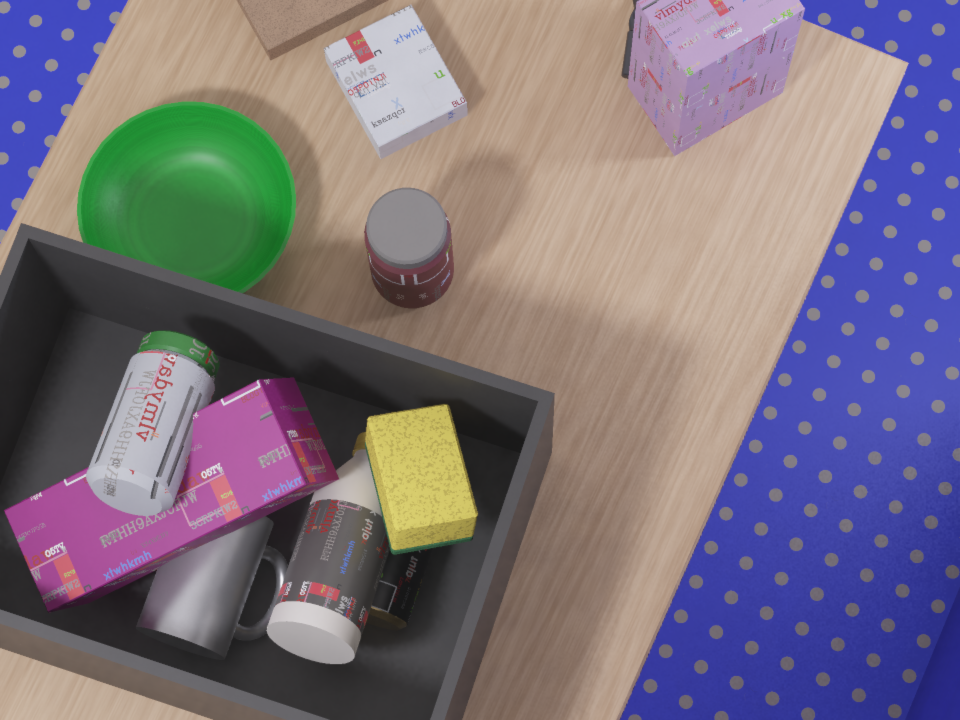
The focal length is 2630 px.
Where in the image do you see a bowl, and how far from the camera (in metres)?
(190, 194), 1.961 metres

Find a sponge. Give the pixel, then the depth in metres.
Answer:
(420, 479), 1.759 metres

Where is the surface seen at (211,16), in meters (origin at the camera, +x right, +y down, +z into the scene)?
(-0.204, -0.261, 2.003)

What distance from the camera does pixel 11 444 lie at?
6.238 ft

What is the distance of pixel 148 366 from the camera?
175.9cm

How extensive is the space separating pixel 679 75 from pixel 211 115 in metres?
0.358

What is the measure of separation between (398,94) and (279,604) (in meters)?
0.414

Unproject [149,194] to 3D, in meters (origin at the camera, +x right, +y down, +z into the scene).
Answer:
(-0.246, -0.123, 1.961)

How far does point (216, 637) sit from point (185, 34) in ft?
1.574

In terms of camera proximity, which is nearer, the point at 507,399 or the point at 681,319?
the point at 507,399

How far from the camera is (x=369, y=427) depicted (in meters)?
1.777

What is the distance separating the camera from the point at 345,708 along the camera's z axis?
1.859 meters

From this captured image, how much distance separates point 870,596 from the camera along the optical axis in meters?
2.511

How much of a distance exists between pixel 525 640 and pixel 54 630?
351 mm

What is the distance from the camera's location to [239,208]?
1957 mm

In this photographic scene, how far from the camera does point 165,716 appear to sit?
1.863m

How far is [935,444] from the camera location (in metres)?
2.549
